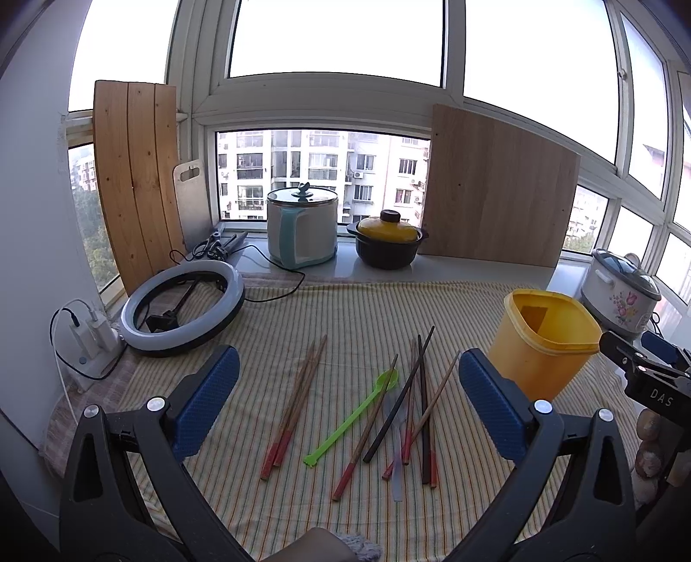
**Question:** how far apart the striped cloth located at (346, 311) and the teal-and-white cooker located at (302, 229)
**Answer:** 19.6 centimetres

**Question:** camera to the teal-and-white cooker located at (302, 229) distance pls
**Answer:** 54.5 centimetres

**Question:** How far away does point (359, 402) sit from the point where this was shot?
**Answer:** 30.9 centimetres

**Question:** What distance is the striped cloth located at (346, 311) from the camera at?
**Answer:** 47.1 centimetres

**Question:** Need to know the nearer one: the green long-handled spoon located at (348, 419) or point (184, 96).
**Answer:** the green long-handled spoon located at (348, 419)

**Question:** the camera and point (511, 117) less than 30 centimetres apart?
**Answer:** no

